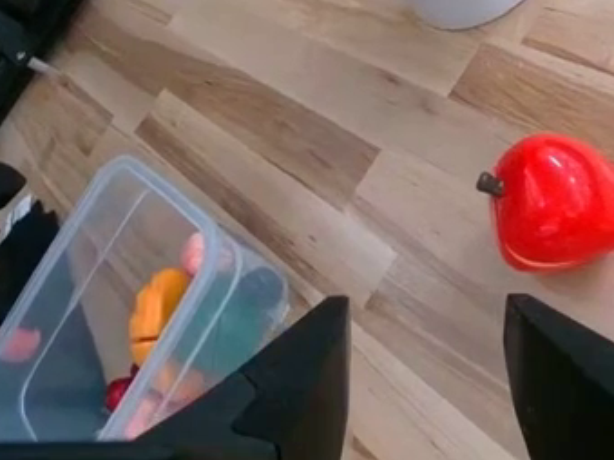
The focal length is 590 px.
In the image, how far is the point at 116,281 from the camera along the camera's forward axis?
1.480 ft

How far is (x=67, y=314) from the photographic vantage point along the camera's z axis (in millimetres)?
374

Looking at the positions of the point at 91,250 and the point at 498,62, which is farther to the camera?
the point at 91,250

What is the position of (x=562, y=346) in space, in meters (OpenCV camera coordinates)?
(0.035, 0.016, 0.078)

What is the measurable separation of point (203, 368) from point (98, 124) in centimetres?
31.9

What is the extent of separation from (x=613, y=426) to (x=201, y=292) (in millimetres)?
227

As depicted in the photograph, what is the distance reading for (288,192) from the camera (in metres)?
0.379

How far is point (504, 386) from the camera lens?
0.854 feet

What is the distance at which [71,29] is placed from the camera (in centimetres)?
63.9

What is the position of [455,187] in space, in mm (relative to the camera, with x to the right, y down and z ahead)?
(80, -23, 307)

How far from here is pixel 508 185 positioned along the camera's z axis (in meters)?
0.234

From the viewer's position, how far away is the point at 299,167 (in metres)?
0.381

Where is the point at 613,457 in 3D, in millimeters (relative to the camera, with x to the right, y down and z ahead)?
(35, 26, 63)

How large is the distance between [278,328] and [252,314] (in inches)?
1.28

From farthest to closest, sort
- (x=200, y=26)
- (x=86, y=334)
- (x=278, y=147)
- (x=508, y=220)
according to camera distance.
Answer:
1. (x=200, y=26)
2. (x=86, y=334)
3. (x=278, y=147)
4. (x=508, y=220)

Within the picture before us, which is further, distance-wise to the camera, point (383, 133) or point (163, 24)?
point (163, 24)

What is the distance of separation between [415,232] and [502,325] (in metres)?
0.070

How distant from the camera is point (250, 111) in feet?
1.401

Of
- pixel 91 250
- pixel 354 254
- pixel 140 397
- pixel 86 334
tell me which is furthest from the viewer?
pixel 86 334

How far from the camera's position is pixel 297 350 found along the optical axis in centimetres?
8.2

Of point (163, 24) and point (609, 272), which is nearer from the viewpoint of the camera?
point (609, 272)

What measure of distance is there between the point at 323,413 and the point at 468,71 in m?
0.286

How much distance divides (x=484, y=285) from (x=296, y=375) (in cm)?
22.5
